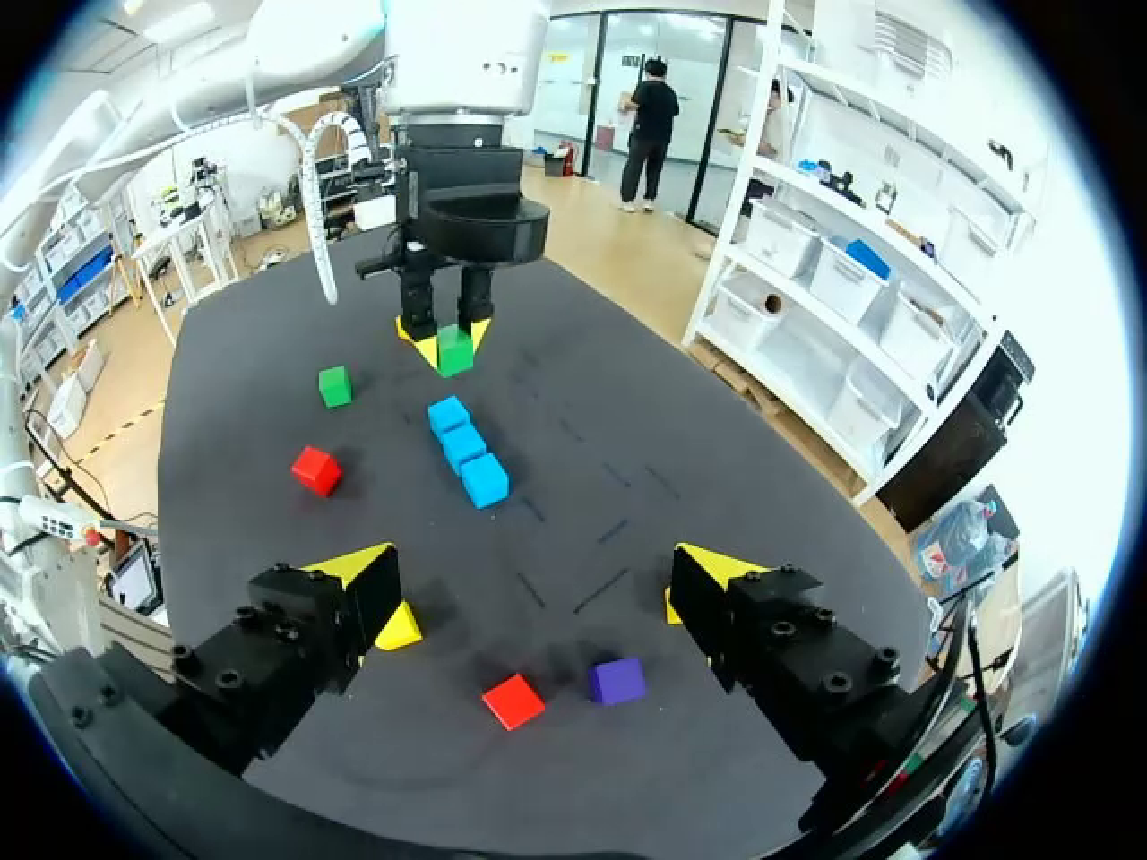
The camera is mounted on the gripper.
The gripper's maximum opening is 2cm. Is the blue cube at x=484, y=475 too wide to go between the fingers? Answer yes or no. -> yes
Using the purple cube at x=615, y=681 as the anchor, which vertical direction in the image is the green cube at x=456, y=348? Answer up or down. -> up
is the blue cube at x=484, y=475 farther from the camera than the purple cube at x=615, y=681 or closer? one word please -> farther
